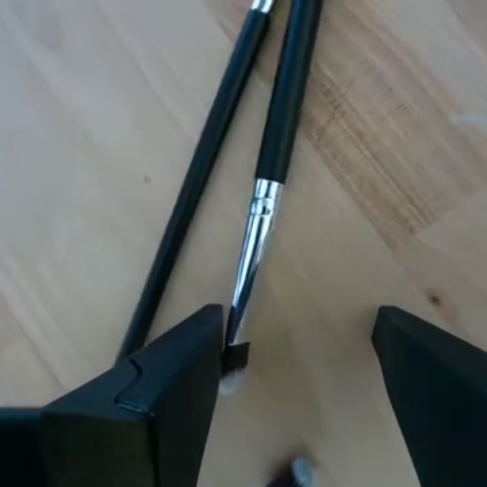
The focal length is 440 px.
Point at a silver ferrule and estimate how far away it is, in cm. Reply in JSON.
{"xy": [269, 188], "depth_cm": 9.9}
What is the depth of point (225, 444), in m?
0.106
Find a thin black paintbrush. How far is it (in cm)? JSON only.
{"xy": [253, 29], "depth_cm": 9.7}
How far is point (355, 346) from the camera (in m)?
0.101
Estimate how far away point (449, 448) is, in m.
0.073
